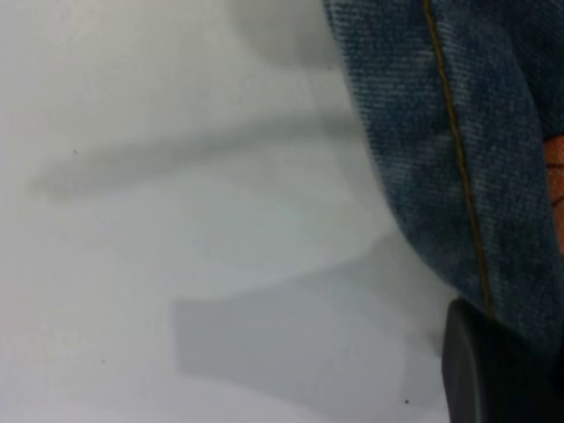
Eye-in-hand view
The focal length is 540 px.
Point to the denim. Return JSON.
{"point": [458, 159]}
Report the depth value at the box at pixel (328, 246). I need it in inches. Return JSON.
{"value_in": null}
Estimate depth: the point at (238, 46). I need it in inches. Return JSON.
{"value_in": 4.4}
